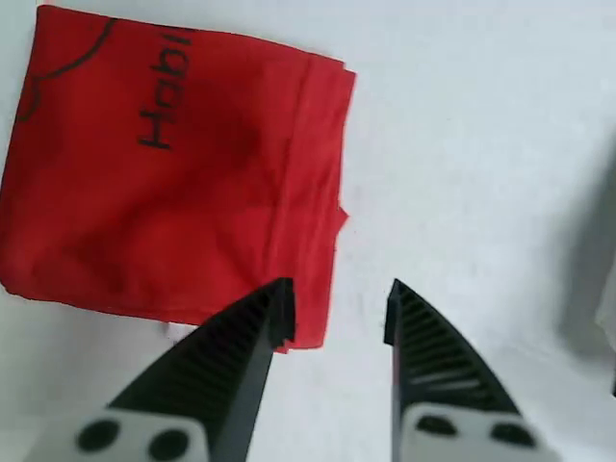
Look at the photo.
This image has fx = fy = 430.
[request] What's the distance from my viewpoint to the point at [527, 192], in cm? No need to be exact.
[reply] 23 cm.
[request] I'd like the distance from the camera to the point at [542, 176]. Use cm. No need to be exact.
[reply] 23 cm.
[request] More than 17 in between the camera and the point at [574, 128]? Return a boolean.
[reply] False
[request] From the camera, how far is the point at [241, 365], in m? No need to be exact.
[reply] 0.09 m.
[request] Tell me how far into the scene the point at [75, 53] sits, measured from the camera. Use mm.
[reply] 219 mm.
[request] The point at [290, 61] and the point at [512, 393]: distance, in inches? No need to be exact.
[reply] 8 in.
